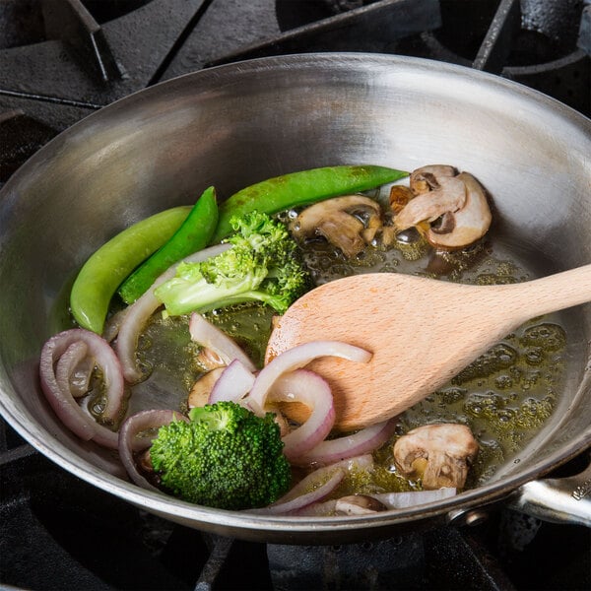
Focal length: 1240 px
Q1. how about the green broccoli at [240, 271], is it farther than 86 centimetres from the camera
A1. no

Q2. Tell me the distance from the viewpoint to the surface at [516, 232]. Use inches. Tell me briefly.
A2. Relative to the camera, the surface at [516, 232] sits at a depth of 19 inches.

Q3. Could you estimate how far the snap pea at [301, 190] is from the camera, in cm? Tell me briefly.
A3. The snap pea at [301, 190] has a depth from the camera of 49 centimetres.

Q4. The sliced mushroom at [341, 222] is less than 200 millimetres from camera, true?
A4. no

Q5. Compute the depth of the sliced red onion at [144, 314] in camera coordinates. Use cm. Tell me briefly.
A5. The sliced red onion at [144, 314] sits 45 centimetres from the camera.

